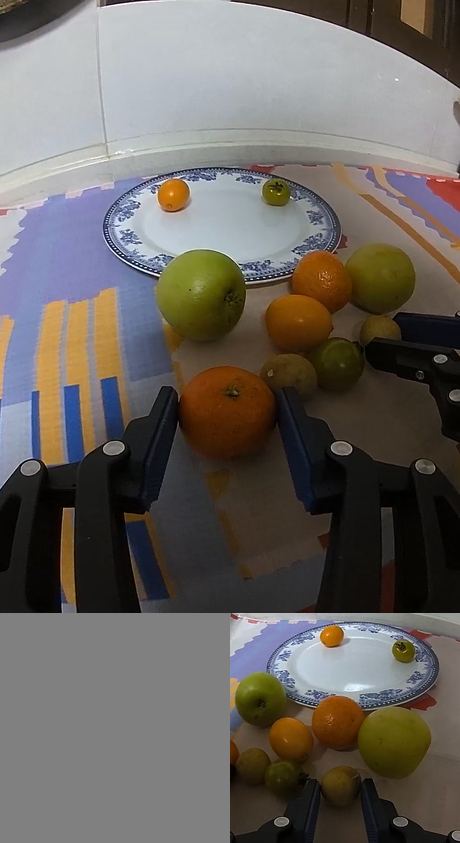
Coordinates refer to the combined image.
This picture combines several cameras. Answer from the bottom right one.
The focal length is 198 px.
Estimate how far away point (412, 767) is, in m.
0.115
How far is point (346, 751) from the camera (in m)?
0.158
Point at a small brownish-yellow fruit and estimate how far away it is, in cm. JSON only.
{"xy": [341, 789], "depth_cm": 11.4}
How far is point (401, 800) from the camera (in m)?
0.128
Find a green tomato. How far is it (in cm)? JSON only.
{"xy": [283, 777], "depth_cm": 12.2}
